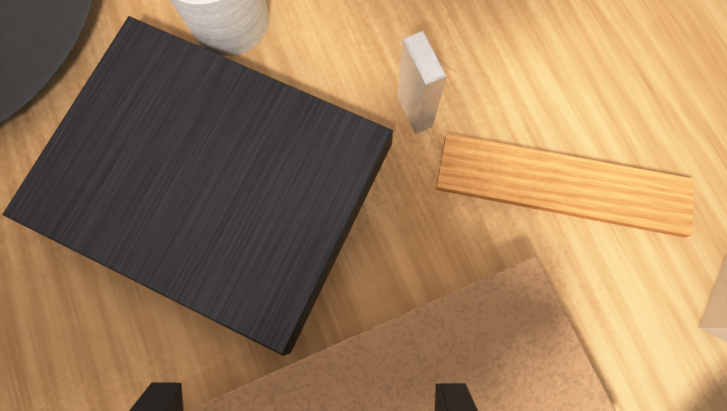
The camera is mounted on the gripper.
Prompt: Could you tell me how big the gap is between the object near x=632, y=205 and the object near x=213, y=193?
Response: About 2.7 centimeters

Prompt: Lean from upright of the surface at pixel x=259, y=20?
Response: About 2 deg

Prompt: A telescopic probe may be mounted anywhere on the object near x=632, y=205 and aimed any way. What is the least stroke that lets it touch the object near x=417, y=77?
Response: About 0.9 centimeters

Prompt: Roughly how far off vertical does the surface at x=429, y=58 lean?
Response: About 90 deg

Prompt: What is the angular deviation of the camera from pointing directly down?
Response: About 13 deg

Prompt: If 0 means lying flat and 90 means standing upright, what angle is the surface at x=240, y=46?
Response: About 87 deg

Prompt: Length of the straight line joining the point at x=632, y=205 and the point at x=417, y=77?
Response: About 12.8 centimeters

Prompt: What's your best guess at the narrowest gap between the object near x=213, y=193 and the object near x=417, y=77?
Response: About 1.4 centimeters

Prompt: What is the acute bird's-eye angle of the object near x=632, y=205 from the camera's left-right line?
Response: About 12 deg

